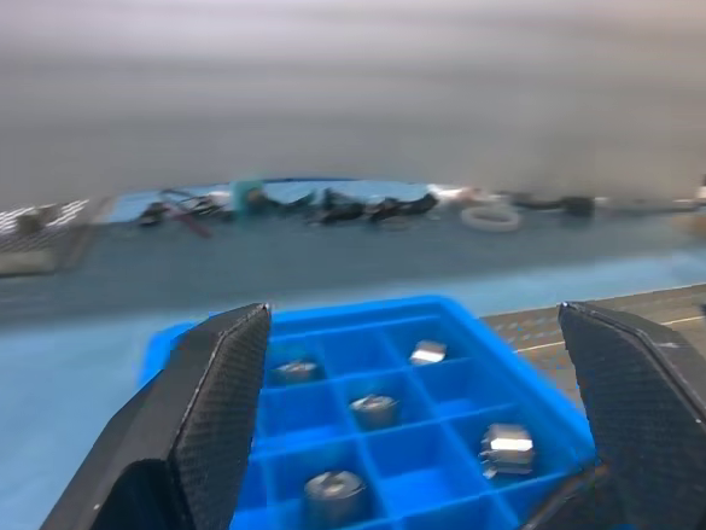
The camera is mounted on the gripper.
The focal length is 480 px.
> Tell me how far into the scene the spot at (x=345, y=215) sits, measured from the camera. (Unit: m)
0.809 metres.
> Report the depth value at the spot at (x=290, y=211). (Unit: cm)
84.9 centimetres.
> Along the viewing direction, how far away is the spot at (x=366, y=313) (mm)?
381 millimetres.
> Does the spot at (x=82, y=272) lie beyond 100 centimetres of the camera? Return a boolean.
False
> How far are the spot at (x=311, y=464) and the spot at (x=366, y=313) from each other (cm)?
13.9 centimetres.
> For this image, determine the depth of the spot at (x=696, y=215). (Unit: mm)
836 millimetres.
